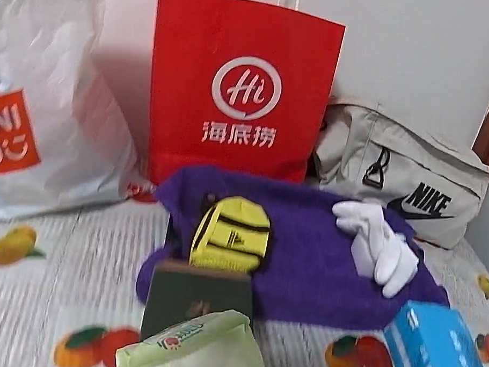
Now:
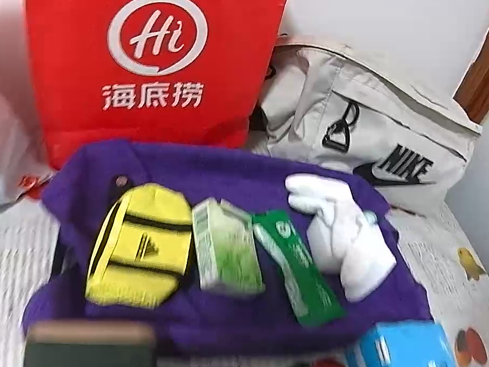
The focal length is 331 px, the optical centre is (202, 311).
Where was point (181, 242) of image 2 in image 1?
[261, 238]
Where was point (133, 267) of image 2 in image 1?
[226, 248]
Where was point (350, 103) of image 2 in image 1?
[383, 150]
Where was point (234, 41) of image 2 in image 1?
[299, 98]
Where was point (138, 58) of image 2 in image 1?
[231, 104]
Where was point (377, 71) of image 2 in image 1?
[403, 123]
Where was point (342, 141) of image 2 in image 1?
[377, 180]
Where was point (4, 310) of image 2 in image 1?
[114, 272]
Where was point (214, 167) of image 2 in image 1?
[281, 196]
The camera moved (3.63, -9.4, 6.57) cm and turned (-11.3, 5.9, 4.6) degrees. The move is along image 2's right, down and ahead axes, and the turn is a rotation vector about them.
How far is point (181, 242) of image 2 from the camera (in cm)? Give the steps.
Same point in image 1: (261, 238)
Lens distortion: small
Corrected for the turn = (261, 238) rotated by (11.3, -5.9, -4.6) degrees = (220, 163)
Parallax in y = 163 - 242 = -79 px
Pixels from centre = 163 - 311 = -148 px
Depth = (focal length * move down - pixels from centre * move ahead) / parallax = (331 * (-9.4) - (-148) * 6.57) / (-79) = (-3111.4 - (-972.36)) / (-79) = -2139.04 / (-79) = 27.1 cm
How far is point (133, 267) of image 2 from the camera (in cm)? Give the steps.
Same point in image 1: (226, 248)
Lens distortion: small
Corrected for the turn = (226, 248) rotated by (11.3, -5.9, -4.6) degrees = (184, 176)
Parallax in y = 176 - 267 = -91 px
Pixels from centre = 176 - 311 = -135 px
Depth = (focal length * move down - pixels from centre * move ahead) / parallax = (331 * (-9.4) - (-135) * 6.57) / (-91) = (-3111.4 - (-886.95)) / (-91) = -2224.45 / (-91) = 24.4 cm
